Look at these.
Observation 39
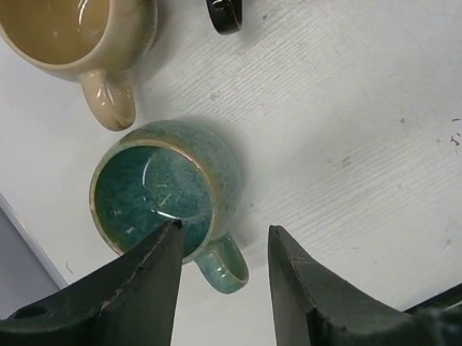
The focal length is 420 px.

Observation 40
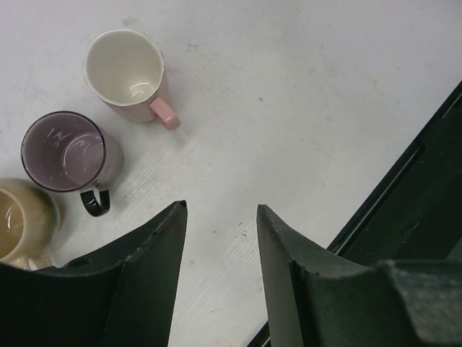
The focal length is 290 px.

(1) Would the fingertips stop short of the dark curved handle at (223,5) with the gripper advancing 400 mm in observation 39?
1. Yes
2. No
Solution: 2.
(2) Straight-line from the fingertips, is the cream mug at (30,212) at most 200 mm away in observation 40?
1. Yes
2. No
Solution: 2.
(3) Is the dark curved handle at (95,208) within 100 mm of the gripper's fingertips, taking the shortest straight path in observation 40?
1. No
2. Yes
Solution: 1.
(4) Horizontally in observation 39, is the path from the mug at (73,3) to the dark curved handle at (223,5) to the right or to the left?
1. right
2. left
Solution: 1.
